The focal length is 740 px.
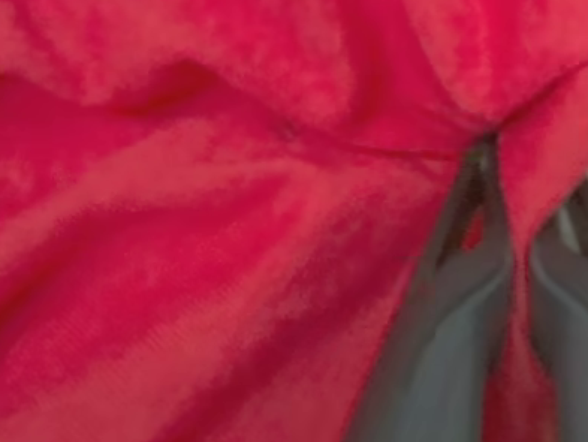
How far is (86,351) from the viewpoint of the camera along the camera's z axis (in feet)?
0.388

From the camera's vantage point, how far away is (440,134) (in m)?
0.103

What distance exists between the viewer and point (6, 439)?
120 millimetres

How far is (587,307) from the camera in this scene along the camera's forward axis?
2.75 inches
